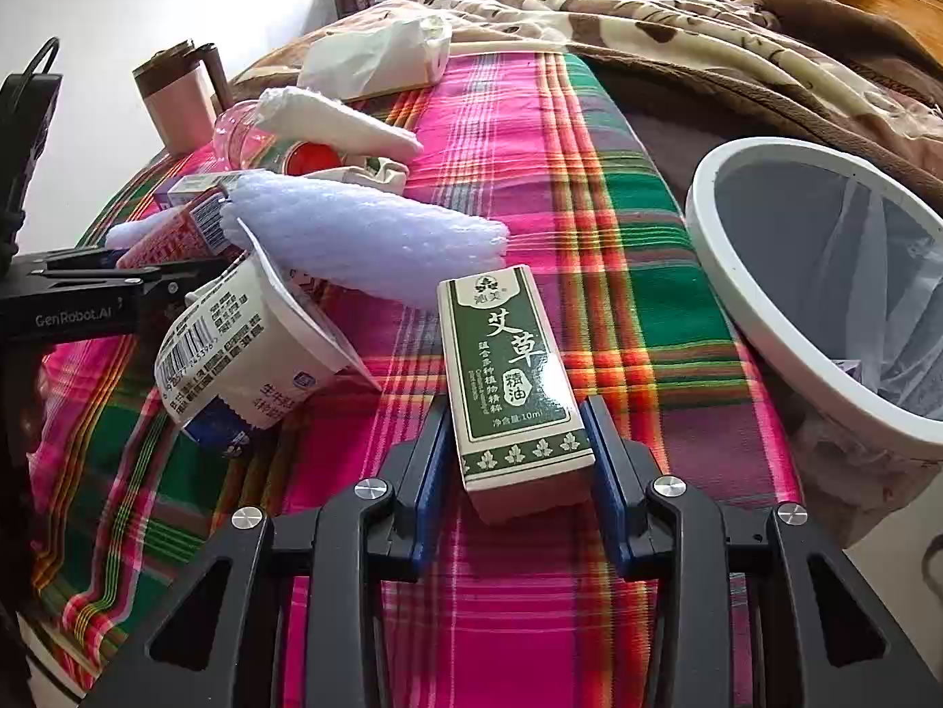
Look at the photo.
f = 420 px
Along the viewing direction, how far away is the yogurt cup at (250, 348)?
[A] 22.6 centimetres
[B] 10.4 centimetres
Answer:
B
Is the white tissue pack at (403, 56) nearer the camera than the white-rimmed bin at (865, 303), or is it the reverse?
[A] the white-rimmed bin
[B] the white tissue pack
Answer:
A
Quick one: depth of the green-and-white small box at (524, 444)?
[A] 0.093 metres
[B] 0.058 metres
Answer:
A
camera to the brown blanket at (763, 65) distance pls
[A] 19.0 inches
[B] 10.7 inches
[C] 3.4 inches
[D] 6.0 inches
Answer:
A
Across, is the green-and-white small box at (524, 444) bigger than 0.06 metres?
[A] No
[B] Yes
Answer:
A
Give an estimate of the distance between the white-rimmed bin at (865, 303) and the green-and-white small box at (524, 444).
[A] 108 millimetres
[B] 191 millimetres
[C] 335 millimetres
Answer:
C
